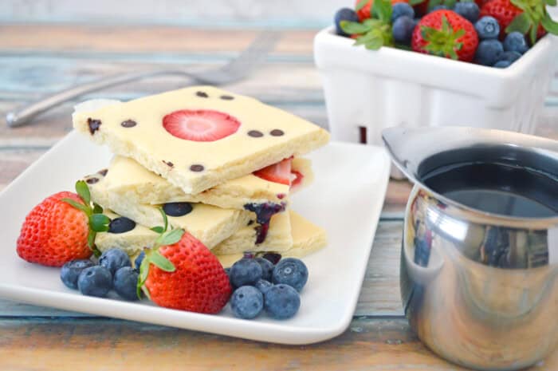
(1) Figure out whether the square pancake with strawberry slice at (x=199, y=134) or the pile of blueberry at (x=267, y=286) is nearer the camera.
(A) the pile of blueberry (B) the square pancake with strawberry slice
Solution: A
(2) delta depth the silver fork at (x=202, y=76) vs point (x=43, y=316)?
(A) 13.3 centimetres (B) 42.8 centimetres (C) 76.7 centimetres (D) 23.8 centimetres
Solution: D
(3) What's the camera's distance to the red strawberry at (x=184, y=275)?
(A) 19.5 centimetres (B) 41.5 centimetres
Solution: B
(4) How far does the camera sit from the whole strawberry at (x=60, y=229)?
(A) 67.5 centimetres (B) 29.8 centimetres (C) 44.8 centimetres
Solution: C
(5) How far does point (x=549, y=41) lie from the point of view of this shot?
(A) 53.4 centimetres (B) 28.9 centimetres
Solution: A
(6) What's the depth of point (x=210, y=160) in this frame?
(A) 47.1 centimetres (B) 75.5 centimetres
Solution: A
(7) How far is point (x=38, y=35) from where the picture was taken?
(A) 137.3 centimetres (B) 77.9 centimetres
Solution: B
